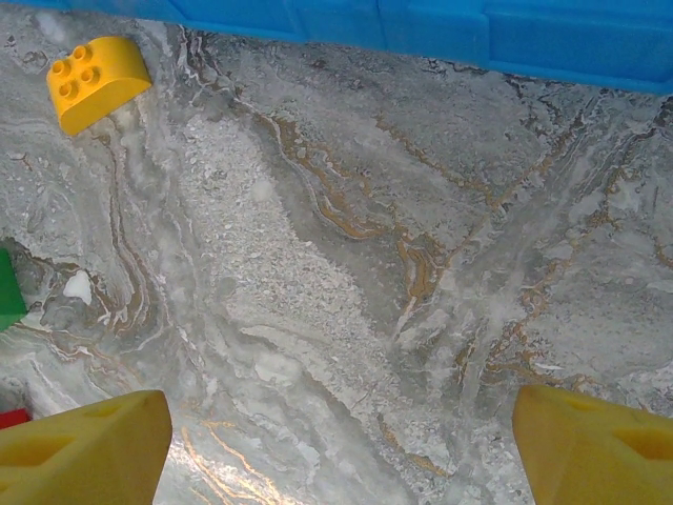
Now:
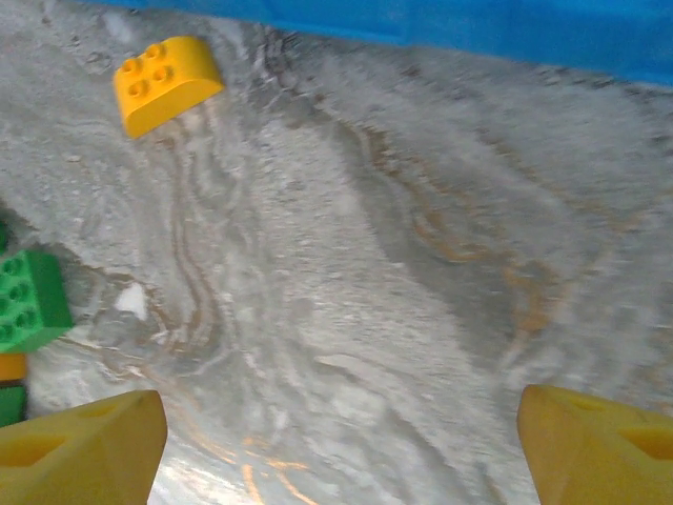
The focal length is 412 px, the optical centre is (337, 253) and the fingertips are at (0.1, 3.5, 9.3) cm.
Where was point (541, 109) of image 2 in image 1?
[430, 96]
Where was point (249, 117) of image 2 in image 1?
[175, 112]
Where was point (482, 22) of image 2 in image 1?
[356, 23]
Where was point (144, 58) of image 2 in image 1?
[72, 59]
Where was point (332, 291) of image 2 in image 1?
[252, 270]
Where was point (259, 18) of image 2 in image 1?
[174, 19]
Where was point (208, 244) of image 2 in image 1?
[143, 232]
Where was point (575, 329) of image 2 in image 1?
[457, 293]
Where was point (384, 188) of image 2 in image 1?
[295, 174]
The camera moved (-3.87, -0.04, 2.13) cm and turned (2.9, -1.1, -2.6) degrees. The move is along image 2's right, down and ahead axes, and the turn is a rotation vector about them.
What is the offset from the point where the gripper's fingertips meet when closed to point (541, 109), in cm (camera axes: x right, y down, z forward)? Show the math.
In image 1: (430, 96)
Lens distortion: small
With the camera's turn undone = (430, 96) rotated by (-2.9, 1.1, 2.6) degrees = (443, 123)
Parallax in x = 443 - 541 = -98 px
Pixels from centre = 443 - 337 = 106 px
Depth = (focal length · move right - pixels from centre · move ahead) / parallax = (412 · (-3.87) - 106 · 2.13) / (-98) = (-1594.44 - 225.78) / (-98) = -1820.22 / (-98) = 18.6 cm
Right of the camera = (x - centre x) · depth / focal length = (541 - 337) · 18.6 / 412 = 9.2 cm
Down from the camera = (y - centre y) · depth / focal length = (109 - 253) · 18.6 / 412 = -6.5 cm
From the fingertips = (right, down, depth) - fingertips = (9.2, -6.5, 18.6) - (0.1, 3.5, 9.3) = (9.1, -10.0, 9.3) cm
Between the fingers? no
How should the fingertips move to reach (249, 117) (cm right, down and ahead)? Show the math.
In image 1: (175, 112)
Lens distortion: small
With the camera's turn undone = (175, 112) rotated by (-2.9, 1.1, 2.6) degrees = (193, 129)
Parallax in x = 193 - 249 = -56 px
Pixels from centre = 193 - 337 = -144 px
Depth = (focal length · move right - pixels from centre · move ahead) / parallax = (412 · (-3.87) - (-144) · 2.13) / (-56) = (-1594.44 - (-306.72)) / (-56) = -1287.72 / (-56) = 23.0 cm
Right of the camera = (x - centre x) · depth / focal length = (249 - 337) · 23.0 / 412 = -4.9 cm
Down from the camera = (y - centre y) · depth / focal length = (117 - 253) · 23.0 / 412 = -7.6 cm
From the fingertips = (right, down, depth) - fingertips = (-4.9, -7.6, 23.0) - (0.1, 3.5, 9.3) = (-5.0, -11.1, 13.7) cm
Between the fingers? no
